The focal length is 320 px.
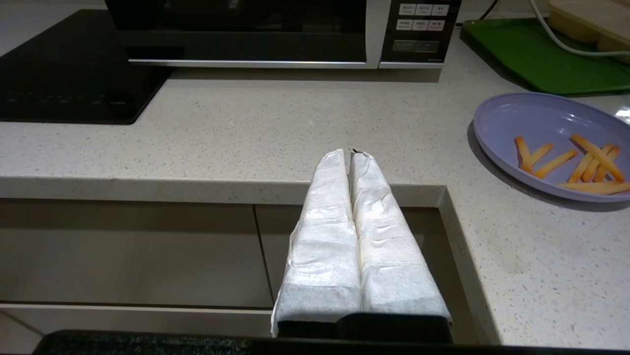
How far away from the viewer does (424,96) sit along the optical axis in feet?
1.531

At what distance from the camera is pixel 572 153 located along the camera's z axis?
0.373m

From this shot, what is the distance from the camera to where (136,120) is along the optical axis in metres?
0.427

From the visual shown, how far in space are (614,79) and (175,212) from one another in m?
0.691

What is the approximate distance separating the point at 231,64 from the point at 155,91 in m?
0.119

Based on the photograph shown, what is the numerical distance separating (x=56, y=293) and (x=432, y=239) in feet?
2.158

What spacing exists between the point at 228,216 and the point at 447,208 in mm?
257

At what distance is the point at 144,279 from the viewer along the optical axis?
52.6cm

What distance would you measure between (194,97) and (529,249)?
454mm

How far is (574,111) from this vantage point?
0.413 metres

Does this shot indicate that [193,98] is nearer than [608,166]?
No

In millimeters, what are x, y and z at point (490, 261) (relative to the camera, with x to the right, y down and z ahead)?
(156, 74, 280)

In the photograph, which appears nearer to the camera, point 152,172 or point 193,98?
point 152,172

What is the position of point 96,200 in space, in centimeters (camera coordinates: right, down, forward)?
(-27.3, 2.8, 38.9)

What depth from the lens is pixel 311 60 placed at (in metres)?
0.469

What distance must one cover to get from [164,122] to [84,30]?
391 millimetres

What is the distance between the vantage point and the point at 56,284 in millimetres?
546

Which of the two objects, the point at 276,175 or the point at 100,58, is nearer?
the point at 276,175

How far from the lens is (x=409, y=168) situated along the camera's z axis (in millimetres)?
362

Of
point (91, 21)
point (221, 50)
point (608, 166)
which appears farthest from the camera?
point (91, 21)

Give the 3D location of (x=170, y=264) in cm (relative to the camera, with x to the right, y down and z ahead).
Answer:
(-22.7, 13.3, 48.9)

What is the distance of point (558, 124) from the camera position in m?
0.411

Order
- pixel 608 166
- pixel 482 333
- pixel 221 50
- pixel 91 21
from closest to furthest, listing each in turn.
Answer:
pixel 482 333
pixel 608 166
pixel 221 50
pixel 91 21
